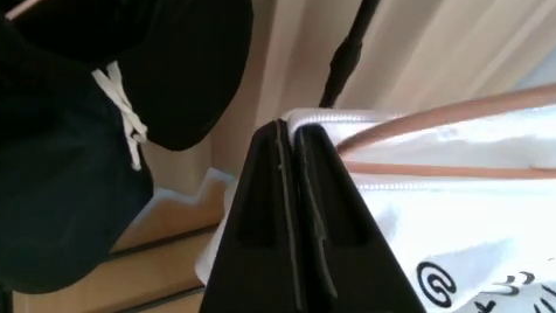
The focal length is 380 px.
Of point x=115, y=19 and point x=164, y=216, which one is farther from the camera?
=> point x=164, y=216
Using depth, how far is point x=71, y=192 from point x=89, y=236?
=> approx. 10.9 centimeters
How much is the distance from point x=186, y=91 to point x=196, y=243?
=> approx. 73.2 centimeters
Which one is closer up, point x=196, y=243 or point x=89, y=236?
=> point x=89, y=236
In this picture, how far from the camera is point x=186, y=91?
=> approx. 53.2 centimeters
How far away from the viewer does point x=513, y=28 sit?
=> approx. 95.9 centimeters
